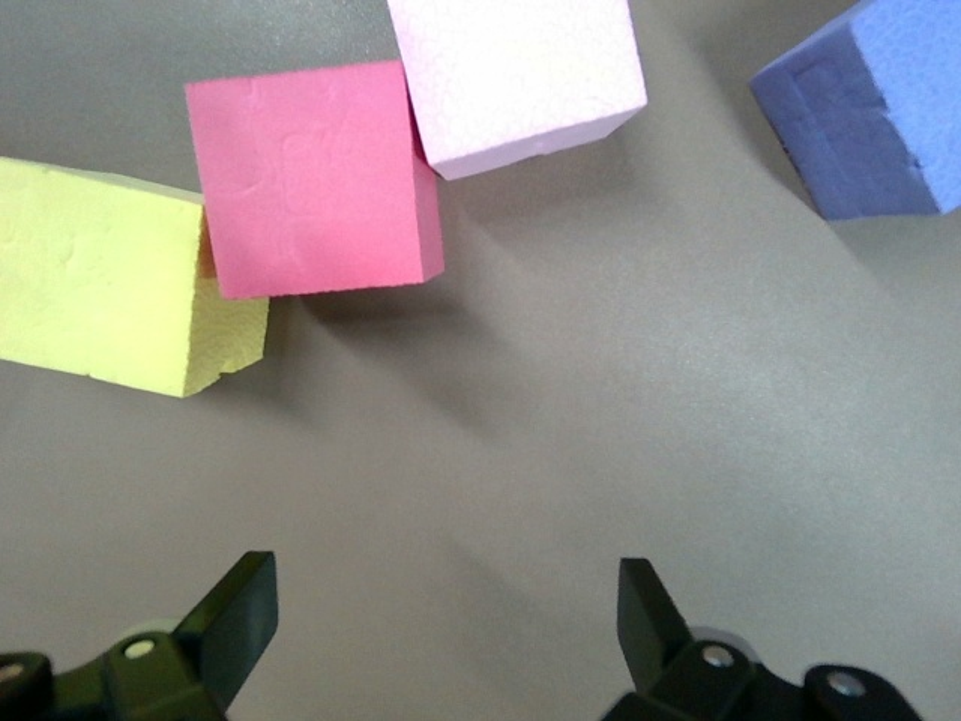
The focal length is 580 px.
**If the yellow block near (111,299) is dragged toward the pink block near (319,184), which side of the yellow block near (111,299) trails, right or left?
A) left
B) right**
A)

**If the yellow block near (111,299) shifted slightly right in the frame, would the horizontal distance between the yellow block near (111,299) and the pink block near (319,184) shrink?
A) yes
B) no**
A)

